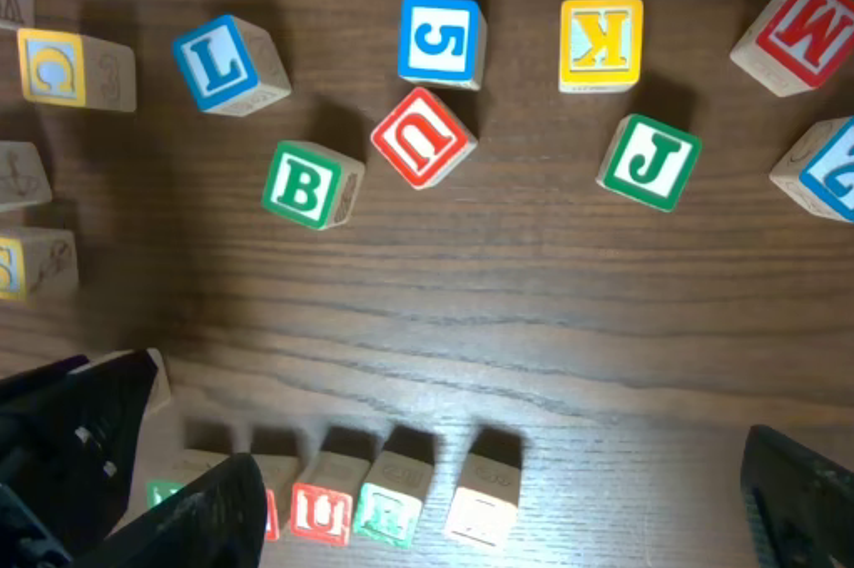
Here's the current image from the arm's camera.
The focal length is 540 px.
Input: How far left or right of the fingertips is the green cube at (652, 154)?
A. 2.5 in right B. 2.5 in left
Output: A.
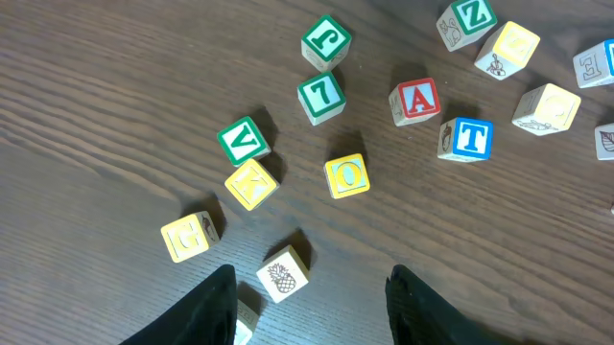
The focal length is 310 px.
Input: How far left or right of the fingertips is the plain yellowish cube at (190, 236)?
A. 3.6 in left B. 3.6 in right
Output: A.
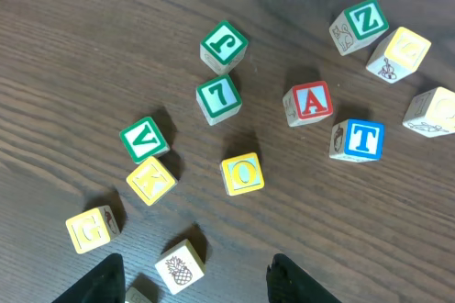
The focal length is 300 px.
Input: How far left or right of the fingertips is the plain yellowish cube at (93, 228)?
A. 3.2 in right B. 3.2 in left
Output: B.
